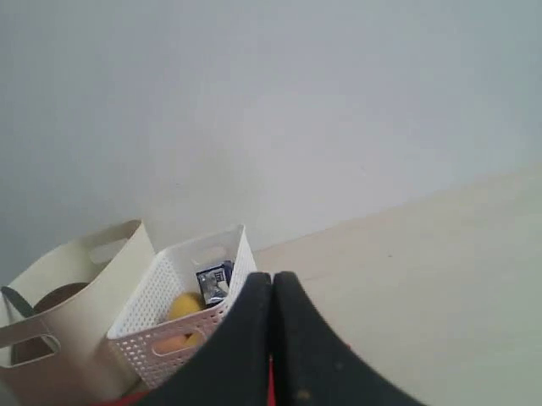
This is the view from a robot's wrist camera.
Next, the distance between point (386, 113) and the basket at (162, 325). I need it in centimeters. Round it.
Around 44 cm, point to point.
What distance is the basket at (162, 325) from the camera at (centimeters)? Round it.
Around 44 cm.
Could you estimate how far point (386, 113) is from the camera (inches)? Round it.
25 in or so.
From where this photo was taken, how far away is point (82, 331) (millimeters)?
It's 457 mm away.
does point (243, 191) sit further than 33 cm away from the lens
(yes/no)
yes
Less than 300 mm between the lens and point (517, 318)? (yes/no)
no
